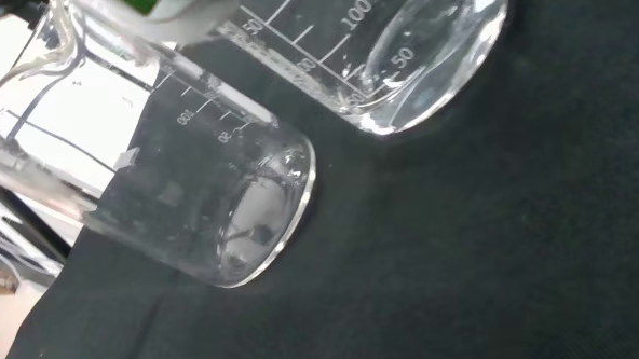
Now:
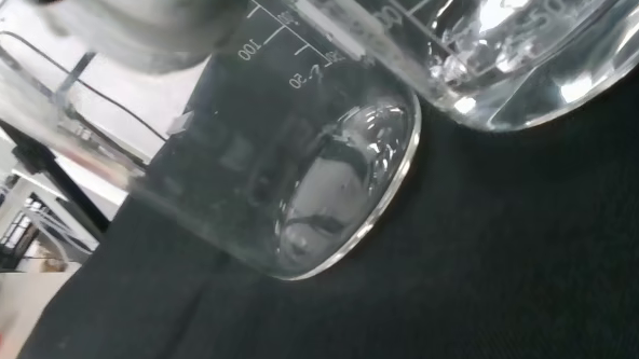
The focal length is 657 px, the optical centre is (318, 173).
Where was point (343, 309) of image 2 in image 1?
[269, 304]
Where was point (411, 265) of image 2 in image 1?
[312, 269]
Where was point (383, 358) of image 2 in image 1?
[294, 334]
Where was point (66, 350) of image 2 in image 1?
out of view
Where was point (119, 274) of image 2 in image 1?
[86, 290]
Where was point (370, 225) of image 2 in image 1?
[285, 241]
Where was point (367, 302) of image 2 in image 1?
[284, 297]
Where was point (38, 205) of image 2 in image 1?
out of view
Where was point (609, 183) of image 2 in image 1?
[420, 210]
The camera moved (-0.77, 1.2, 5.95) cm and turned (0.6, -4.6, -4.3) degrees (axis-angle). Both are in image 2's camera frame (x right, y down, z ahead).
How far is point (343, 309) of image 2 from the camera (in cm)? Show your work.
In image 1: (269, 304)
Lens distortion: small
With the camera's turn undone = (269, 304) rotated by (-0.6, 4.6, 4.3) degrees = (312, 309)
Parallax in x = 312 - 343 = -31 px
Pixels from centre = 312 - 318 = -6 px
Depth = (focal length × move right - pixels from centre × move ahead) / parallax = (657 × (-0.77) - (-6) × 5.95) / (-31) = (-505.89 - (-35.7)) / (-31) = -470.19 / (-31) = 15.2 cm
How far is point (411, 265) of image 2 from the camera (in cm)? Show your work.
In image 1: (312, 269)
Lens distortion: small
With the camera's turn undone = (312, 269) rotated by (-0.6, 4.6, 4.3) degrees = (357, 278)
Parallax in x = 357 - 411 = -54 px
Pixels from centre = 357 - 318 = 39 px
Depth = (focal length × move right - pixels from centre × move ahead) / parallax = (657 × (-0.77) - 39 × 5.95) / (-54) = (-505.89 - 232.05) / (-54) = -737.94 / (-54) = 13.7 cm
